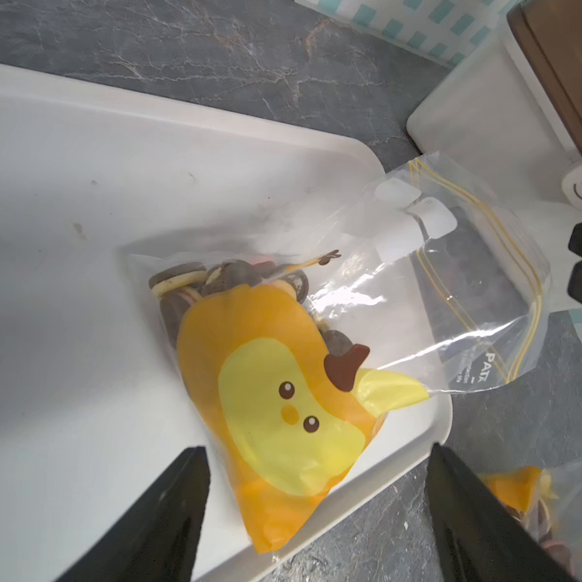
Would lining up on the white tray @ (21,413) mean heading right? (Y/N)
N
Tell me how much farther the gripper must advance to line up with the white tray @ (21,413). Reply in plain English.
The approach depth from the fingertips to the white tray @ (21,413) is about 4 centimeters.
